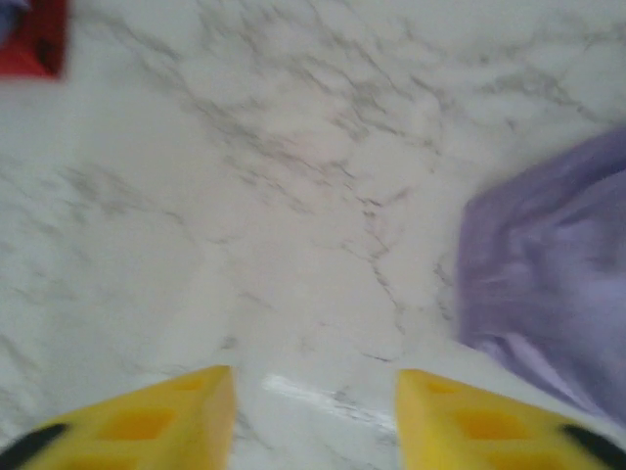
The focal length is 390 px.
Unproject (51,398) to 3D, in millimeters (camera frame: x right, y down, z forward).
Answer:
(-234, 143, 341)

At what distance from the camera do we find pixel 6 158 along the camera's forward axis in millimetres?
335

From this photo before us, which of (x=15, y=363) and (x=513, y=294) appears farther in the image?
(x=15, y=363)

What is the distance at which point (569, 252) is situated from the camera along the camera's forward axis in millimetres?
189

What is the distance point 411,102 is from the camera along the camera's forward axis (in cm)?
21.0

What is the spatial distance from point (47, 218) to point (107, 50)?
0.148m

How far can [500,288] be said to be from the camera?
202mm

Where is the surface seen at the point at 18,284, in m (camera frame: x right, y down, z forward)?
(-0.266, 0.042, 0.344)

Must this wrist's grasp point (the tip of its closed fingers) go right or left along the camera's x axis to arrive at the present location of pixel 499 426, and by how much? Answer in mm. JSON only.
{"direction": "right", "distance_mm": 34}

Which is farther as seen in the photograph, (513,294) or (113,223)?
(113,223)

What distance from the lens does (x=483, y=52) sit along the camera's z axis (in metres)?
0.195

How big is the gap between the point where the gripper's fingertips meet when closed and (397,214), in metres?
0.142

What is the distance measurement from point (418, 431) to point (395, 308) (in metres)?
0.150

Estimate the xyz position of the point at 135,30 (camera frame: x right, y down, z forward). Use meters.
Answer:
(-0.127, -0.148, 0.273)

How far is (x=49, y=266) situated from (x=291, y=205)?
0.234 meters

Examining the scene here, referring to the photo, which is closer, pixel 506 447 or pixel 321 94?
pixel 506 447

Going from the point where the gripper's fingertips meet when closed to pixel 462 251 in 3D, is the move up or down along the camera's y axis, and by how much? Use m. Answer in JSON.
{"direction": "up", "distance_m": 0.029}

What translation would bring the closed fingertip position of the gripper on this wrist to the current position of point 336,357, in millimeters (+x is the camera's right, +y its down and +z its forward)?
(14, 38, 146)

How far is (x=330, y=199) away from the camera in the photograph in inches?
9.11

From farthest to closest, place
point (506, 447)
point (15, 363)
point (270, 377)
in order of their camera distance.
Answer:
point (15, 363)
point (270, 377)
point (506, 447)

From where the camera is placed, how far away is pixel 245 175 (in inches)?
9.89

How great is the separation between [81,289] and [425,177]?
284mm

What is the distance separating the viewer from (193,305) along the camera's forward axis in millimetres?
275

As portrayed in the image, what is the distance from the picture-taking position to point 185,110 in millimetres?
263

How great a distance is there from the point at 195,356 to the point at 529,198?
23.8cm

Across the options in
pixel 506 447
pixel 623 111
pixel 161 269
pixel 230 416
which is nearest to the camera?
pixel 506 447

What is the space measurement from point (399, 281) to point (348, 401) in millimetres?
84
